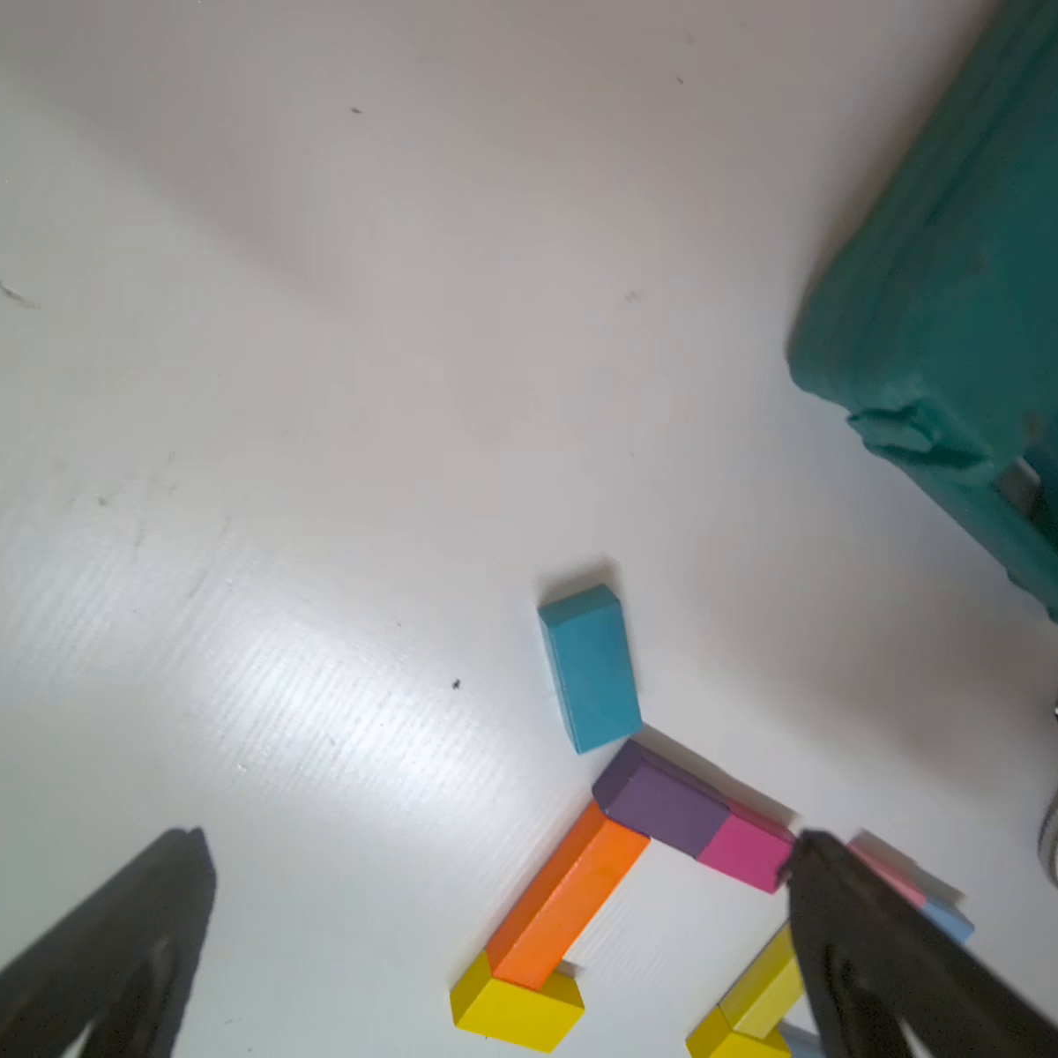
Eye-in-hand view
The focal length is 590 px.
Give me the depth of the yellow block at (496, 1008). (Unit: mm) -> 272 millimetres
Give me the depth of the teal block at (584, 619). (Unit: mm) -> 219 millimetres
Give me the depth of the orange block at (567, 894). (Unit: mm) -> 262 millimetres
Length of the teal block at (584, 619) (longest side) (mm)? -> 61 millimetres
